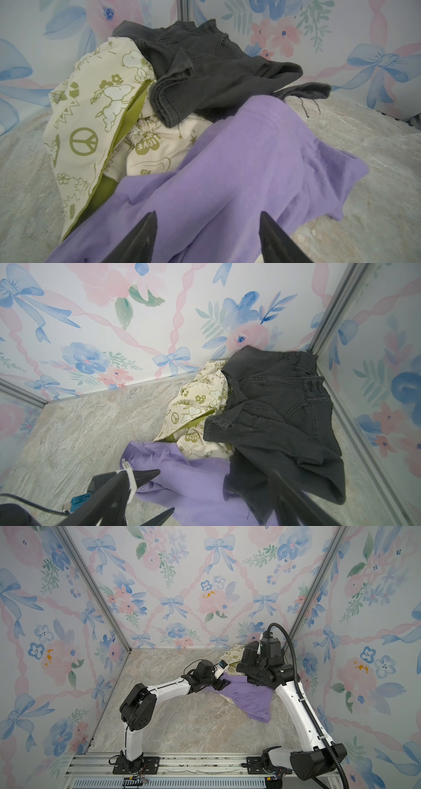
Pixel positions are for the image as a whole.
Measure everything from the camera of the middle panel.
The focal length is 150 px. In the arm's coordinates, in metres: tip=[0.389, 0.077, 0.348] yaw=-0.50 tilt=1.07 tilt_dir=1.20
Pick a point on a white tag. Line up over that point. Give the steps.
White tag: at (124, 462)
Where the gripper would land: (223, 491)
Gap right in the image ≈ -0.301 m
Gap up in the image ≈ 0.079 m
Image right, in the arm's axes = (cos(yaw), sin(yaw)) = (cos(-0.50), sin(-0.50)) = (0.878, -0.479)
Image up, in the arm's axes = (-sin(yaw), cos(yaw)) = (0.479, 0.878)
Move = gap right * image right + gap up * image up = -0.301 * (0.878, -0.479) + 0.079 * (0.479, 0.878) = (-0.226, 0.214) m
New position = tip + move = (0.389, 0.077) + (-0.226, 0.214) = (0.163, 0.291) m
Distance to move = sqrt((-0.226)^2 + 0.214^2) = 0.311 m
Lined up before the move (within 0.02 m)? 0.311 >= 0.02, so no
